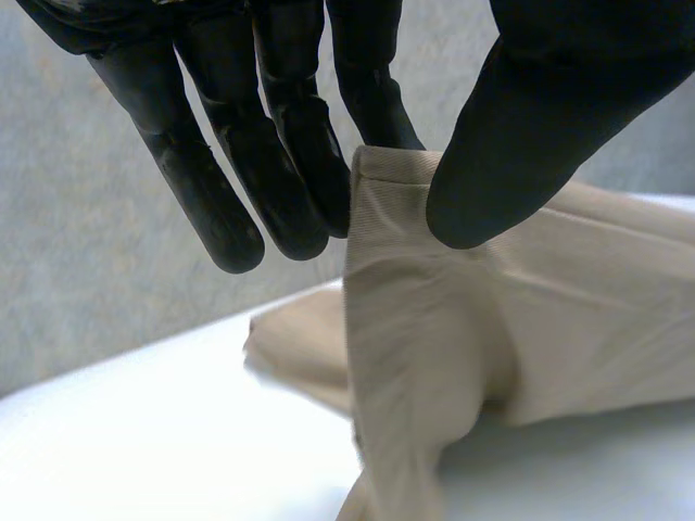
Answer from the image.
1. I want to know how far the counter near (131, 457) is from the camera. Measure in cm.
41.4 centimeters
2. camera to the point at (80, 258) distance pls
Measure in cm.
65.0 centimeters
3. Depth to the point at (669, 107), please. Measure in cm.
100.6 centimeters
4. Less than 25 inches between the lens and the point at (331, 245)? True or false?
False
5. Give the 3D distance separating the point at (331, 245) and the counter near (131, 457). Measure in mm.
473 millimeters
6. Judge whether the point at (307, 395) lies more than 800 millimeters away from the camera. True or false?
False
